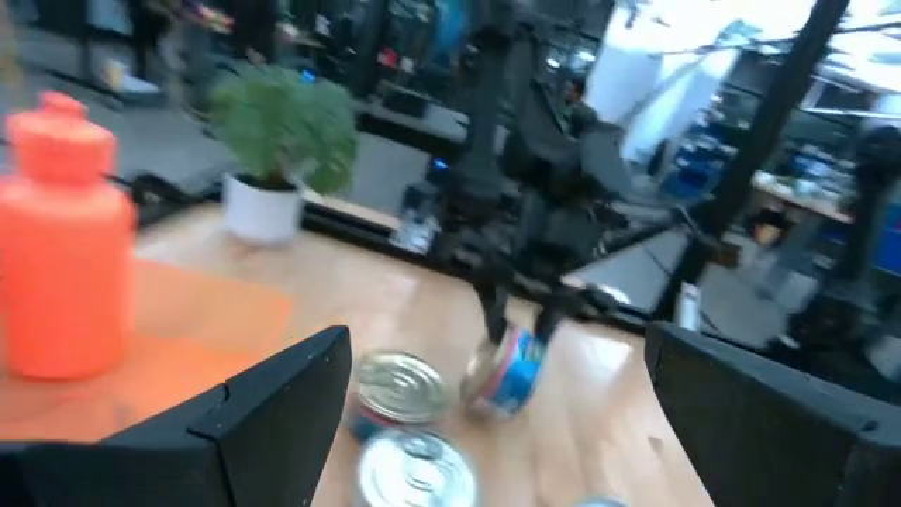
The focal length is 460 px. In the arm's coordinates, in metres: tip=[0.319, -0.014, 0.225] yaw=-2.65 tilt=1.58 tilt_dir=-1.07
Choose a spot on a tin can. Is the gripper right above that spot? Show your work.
Tin can: at (401, 389)
Where the gripper would land: below the image
Gap right in the image ≈ 0.000 m
Gap up in the image ≈ 0.218 m
Image right, in the arm's axes = (cos(yaw), sin(yaw)) = (cos(-2.65), sin(-2.65)) = (-0.882, -0.472)
Image up, in the arm's axes = (-sin(yaw), cos(yaw)) = (0.472, -0.882)
Move = gap right × image right + gap up × image up = 0.000 × (-0.882, -0.472) + 0.218 × (0.472, -0.882) = (0.103, -0.192) m
New position = tip + move = (0.319, -0.014) + (0.103, -0.192) = (0.422, -0.206) m
Distance to move = √(0.103² + (-0.192)²) = 0.218 m
Lined up (within 0.02 m)? 0.218 ≥ 0.02, so no
